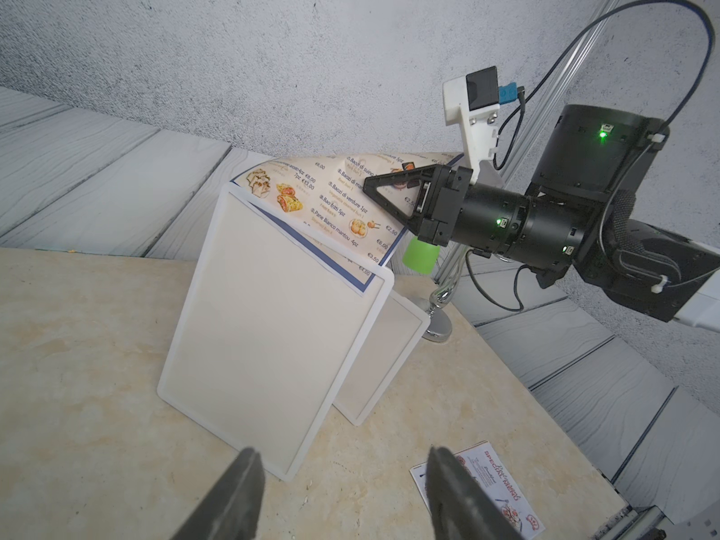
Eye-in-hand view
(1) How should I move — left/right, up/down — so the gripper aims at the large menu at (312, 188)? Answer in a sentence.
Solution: Move 2.5 cm left and 2.9 cm up to align with the large menu at (312, 188).
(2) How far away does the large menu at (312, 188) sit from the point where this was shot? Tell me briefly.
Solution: Estimated at 32.1 cm.
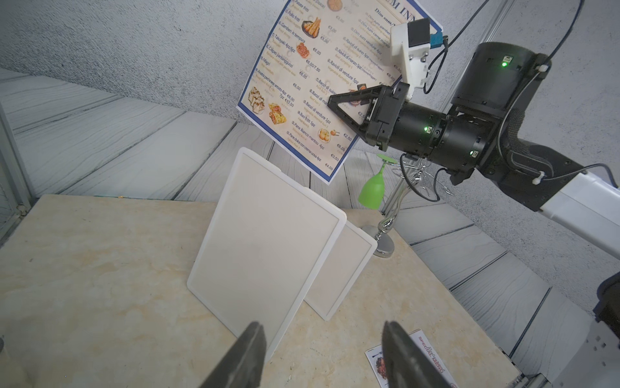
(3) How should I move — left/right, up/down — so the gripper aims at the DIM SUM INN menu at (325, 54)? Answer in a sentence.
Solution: Move 1.2 cm right and 12.8 cm up to align with the DIM SUM INN menu at (325, 54).
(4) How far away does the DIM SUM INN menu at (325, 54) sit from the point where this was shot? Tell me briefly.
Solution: Estimated at 30.0 cm.
